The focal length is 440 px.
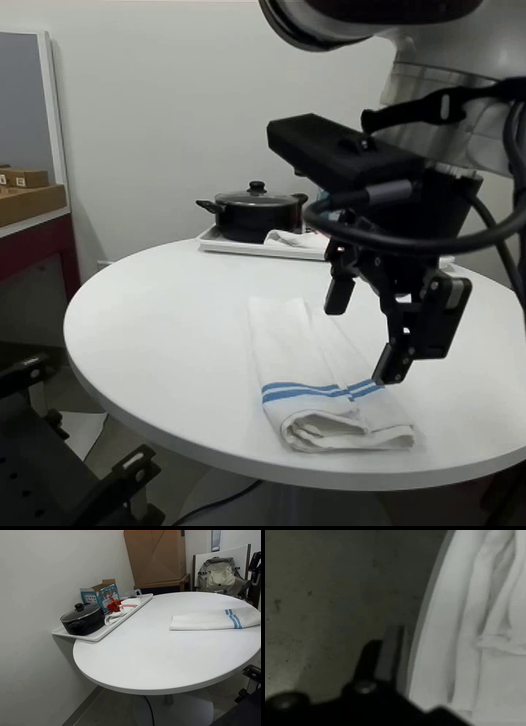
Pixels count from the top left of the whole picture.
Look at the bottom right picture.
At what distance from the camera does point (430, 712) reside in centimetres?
10.0

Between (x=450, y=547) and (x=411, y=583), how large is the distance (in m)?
0.74

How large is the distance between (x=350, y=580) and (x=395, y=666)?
2.922ft

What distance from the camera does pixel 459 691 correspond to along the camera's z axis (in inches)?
12.07

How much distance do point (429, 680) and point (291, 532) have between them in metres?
0.74

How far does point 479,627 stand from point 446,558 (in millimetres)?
52

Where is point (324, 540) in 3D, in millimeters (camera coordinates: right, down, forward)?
(-154, -193, 978)

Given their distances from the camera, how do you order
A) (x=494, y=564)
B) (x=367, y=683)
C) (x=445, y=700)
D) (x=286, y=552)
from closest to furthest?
(x=367, y=683)
(x=494, y=564)
(x=445, y=700)
(x=286, y=552)

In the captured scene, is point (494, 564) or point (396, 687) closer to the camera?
point (396, 687)

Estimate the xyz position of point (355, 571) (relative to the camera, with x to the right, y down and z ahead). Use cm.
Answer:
(-8.9, -12.9, 100.2)

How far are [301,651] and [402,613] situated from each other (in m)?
0.24

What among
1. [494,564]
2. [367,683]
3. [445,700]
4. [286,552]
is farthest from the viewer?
[286,552]

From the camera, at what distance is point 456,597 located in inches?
11.50

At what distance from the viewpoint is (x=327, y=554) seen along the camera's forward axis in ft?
3.24

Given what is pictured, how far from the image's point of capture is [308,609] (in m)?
1.02

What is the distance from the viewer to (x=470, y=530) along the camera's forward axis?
0.911ft

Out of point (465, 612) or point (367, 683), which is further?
point (465, 612)

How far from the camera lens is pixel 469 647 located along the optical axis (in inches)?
11.81

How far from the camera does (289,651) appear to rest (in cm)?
105.1

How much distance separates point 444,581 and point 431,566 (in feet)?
2.40

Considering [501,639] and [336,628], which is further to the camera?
[336,628]

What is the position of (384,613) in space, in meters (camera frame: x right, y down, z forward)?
(-0.025, -0.035, 1.035)

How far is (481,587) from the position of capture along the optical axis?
0.29 m
